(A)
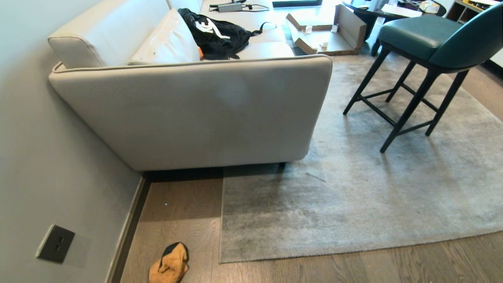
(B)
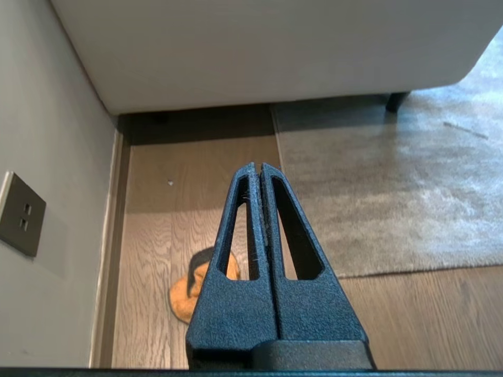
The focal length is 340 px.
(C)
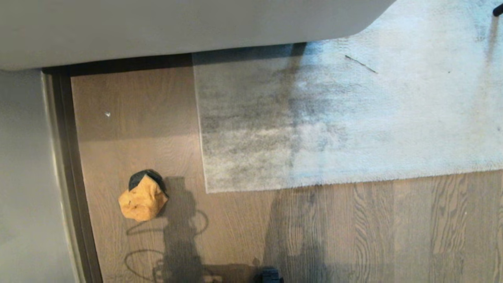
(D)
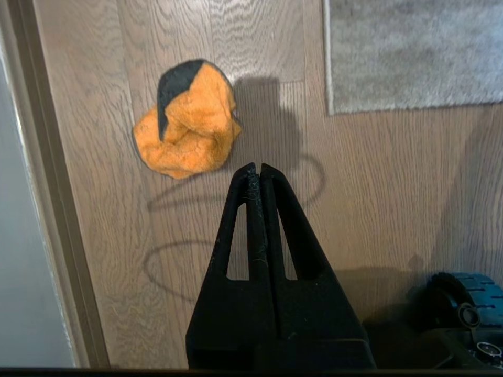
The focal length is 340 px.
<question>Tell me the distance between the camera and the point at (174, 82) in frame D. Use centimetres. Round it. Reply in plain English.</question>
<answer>The camera's distance to the point at (174, 82) in frame D comes out to 48cm.</answer>
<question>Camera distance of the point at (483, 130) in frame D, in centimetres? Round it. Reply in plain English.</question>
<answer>From where the picture was taken, the point at (483, 130) in frame D is about 53cm away.</answer>
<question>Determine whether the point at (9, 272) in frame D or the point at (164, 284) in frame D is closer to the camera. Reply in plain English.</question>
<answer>Measured from the camera, the closer of the point at (9, 272) in frame D and the point at (164, 284) in frame D is the point at (9, 272) in frame D.</answer>
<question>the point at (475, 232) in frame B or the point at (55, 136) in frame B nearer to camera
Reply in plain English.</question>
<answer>Looking at the point at (475, 232) in frame B and the point at (55, 136) in frame B, what sits nearer the lens is the point at (55, 136) in frame B.</answer>
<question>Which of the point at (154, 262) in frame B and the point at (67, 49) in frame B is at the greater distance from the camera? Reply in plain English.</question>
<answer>Between the point at (154, 262) in frame B and the point at (67, 49) in frame B, the object deeper in the scene is the point at (154, 262) in frame B.</answer>
